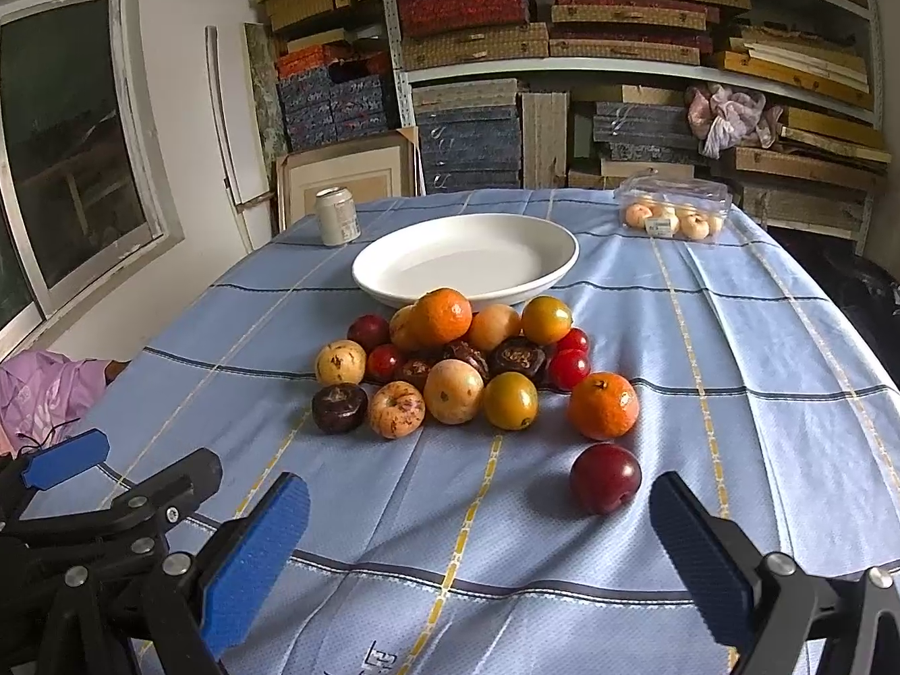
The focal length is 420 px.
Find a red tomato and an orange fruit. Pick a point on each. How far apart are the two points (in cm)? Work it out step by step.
Red tomato: pixel (569, 369), depth ≈ 29.7 cm
Orange fruit: pixel (602, 408), depth ≈ 24.8 cm
Gap across the image ≈ 2.6 cm
Depth gap = 29.7 - 24.8 = 4.9 cm
Distance = √(gap across the image² + depth gap²) = √(2.6² + 4.9²) = 5.5 cm
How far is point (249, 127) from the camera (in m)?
1.345
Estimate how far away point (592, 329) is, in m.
0.370
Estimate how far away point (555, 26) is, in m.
1.072
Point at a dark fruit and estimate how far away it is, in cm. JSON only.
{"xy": [606, 475], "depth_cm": 20.9}
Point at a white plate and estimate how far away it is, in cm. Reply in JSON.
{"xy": [490, 256], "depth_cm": 50.9}
